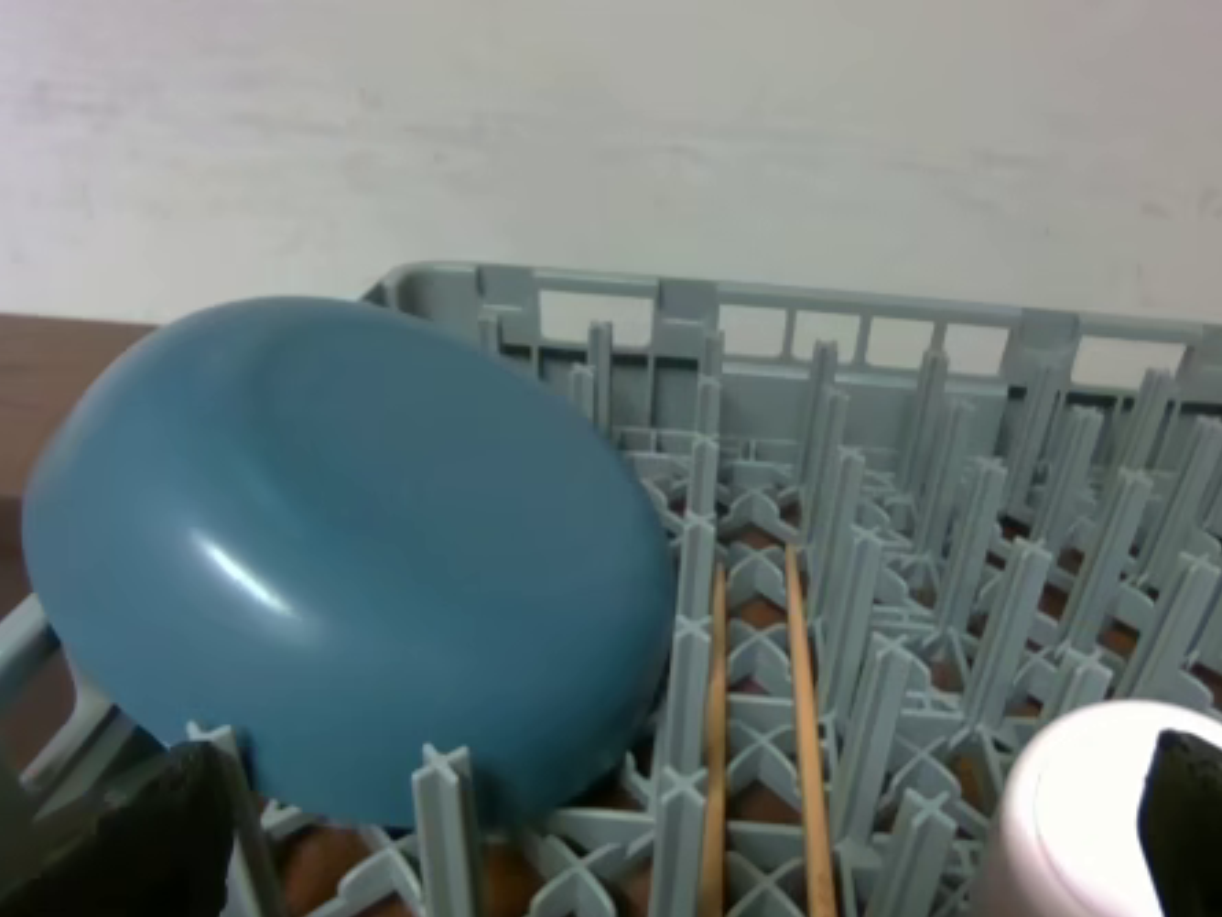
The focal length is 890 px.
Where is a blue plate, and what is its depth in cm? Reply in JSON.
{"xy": [352, 566], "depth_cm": 21.6}
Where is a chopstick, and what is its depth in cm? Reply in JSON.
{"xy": [822, 901], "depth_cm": 25.2}
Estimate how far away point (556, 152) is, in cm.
55.5
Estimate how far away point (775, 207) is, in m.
0.57
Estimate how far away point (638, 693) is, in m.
0.27
